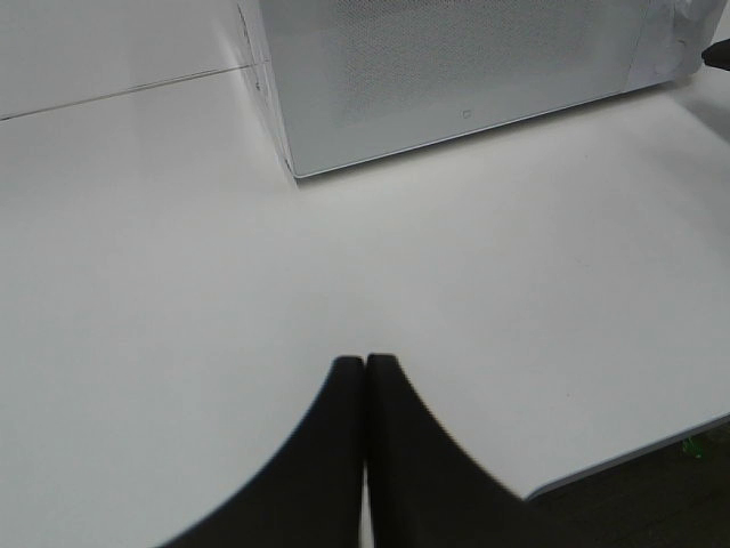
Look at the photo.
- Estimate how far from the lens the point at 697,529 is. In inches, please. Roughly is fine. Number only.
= 45
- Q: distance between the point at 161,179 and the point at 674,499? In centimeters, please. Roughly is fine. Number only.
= 116
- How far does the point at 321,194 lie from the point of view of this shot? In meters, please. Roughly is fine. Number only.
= 0.54
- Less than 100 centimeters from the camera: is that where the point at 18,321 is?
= Yes.
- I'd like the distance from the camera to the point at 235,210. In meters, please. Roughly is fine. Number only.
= 0.53
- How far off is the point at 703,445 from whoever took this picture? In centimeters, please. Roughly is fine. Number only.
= 104
